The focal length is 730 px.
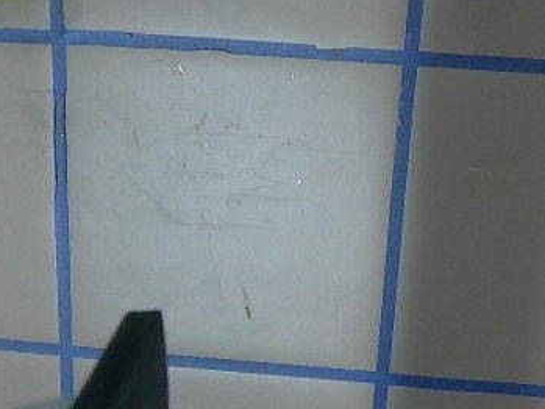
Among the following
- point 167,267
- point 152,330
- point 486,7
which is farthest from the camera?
point 167,267

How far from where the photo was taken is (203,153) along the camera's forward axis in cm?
51.0

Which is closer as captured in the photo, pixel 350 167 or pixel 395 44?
pixel 395 44

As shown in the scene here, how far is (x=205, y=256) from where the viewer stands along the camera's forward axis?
53.5 centimetres

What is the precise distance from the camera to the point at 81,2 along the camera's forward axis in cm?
48.8

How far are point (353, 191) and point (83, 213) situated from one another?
0.19 m

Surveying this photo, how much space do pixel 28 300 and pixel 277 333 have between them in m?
0.19

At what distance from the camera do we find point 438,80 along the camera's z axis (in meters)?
0.47

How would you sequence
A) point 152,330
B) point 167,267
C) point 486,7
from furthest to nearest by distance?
point 167,267
point 486,7
point 152,330

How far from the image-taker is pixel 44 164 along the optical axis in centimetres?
52.9

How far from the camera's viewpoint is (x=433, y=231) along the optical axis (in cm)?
50.5

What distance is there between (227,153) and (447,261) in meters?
0.17

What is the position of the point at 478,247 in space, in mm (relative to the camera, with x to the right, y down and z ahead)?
(143, 30, 504)

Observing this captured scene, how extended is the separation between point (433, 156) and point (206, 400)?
253 millimetres

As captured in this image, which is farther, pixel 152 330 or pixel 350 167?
pixel 350 167

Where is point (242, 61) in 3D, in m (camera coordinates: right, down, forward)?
(-0.020, -0.095, 0.486)

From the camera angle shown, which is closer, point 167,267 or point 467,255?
point 467,255

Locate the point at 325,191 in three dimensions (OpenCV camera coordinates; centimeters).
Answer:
(3.7, -0.9, 50.6)

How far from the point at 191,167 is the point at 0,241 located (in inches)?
6.09

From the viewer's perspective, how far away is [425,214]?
0.50 m

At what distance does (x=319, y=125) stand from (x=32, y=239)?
227 mm

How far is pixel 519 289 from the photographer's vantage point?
51.0 centimetres

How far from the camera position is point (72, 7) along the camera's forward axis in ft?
1.61
